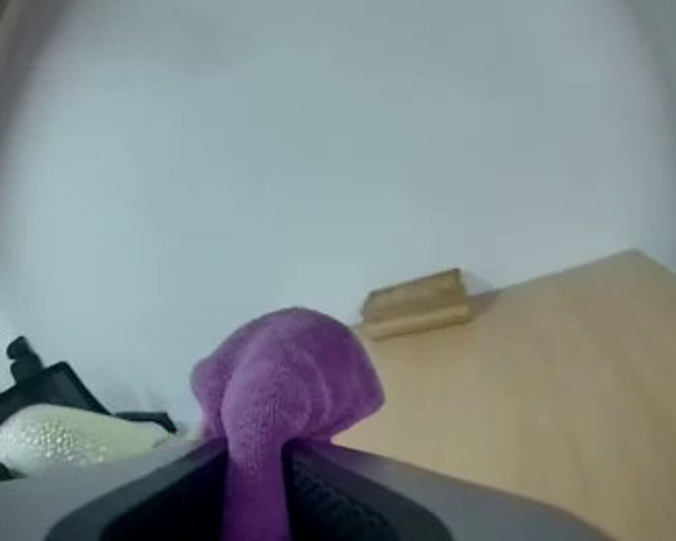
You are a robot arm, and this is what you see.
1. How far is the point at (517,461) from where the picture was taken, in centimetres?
The depth is 31.3 centimetres.
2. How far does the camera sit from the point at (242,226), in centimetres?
Roughly 83.8 centimetres from the viewpoint.
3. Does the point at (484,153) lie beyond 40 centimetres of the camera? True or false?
true
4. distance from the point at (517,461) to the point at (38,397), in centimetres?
Roughly 139.8 centimetres in a straight line.
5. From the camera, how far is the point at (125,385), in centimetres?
Estimated at 134.5 centimetres.
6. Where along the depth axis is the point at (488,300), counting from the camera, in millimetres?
Approximately 682 millimetres.
